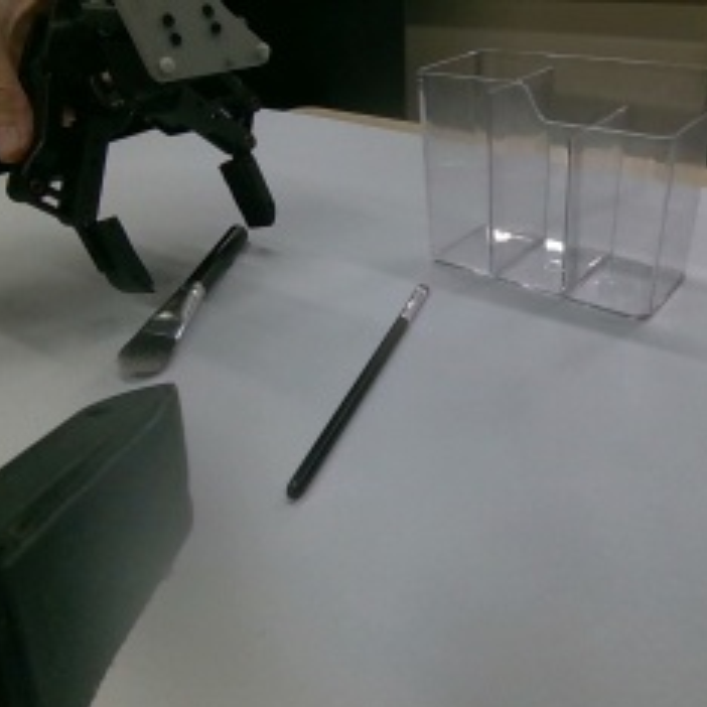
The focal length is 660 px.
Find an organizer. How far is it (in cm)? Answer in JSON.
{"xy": [566, 134], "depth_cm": 27.7}
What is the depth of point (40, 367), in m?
0.297
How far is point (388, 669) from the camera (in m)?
0.172
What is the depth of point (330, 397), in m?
0.270
